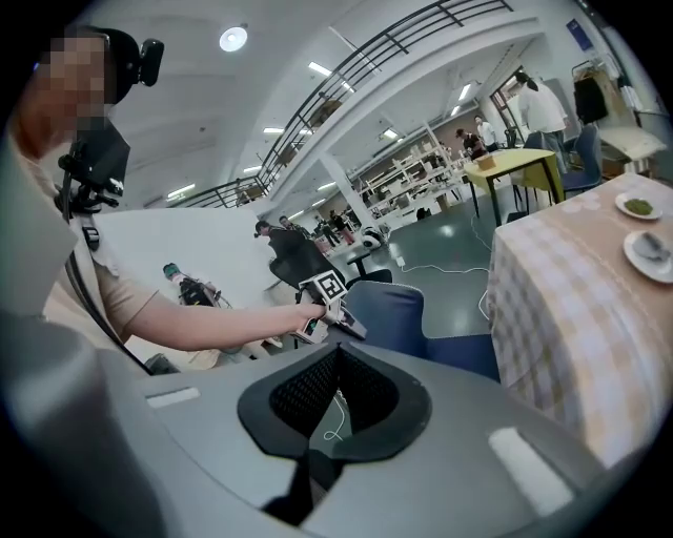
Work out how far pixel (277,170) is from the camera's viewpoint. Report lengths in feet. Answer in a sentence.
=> The range from the camera to pixel (277,170) is 14.1 feet.
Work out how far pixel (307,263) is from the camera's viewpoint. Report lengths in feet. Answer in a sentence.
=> The range from the camera to pixel (307,263) is 4.2 feet.
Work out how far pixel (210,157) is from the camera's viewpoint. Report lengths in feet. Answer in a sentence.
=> The range from the camera to pixel (210,157) is 12.5 feet.
